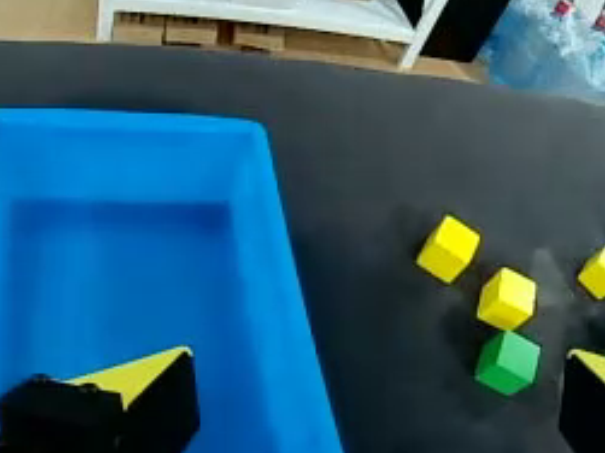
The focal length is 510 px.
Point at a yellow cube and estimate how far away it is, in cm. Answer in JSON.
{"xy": [507, 304], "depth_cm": 33.6}
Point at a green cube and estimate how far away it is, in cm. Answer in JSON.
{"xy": [507, 367], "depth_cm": 29.9}
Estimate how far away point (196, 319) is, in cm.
26.7
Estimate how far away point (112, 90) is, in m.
0.355
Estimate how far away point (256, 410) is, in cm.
24.5
